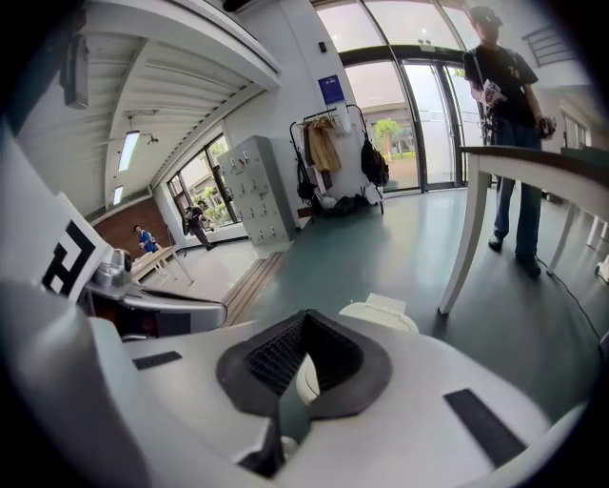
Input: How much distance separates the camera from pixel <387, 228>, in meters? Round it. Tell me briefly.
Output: The camera sees pixel <387, 228> at a depth of 1.4 metres.
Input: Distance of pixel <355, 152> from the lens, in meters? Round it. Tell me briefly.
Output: Pixel <355, 152> lies at roughly 1.9 metres from the camera.
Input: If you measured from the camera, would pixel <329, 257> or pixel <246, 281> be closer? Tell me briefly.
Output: The nearer to the camera, of pixel <329, 257> and pixel <246, 281>, is pixel <329, 257>.
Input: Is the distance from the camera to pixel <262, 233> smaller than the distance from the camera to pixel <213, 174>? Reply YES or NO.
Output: YES
